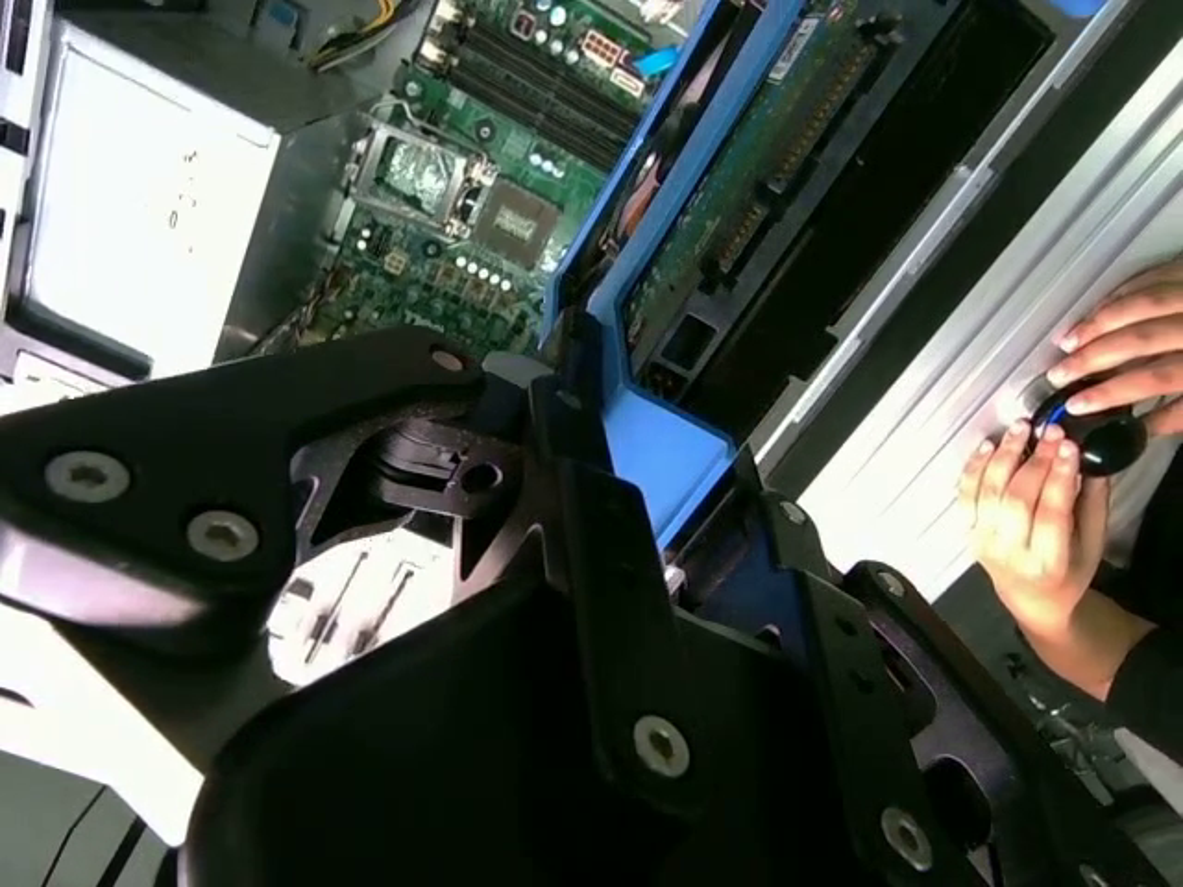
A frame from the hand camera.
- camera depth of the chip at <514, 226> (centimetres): 42.4
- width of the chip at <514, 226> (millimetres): 41
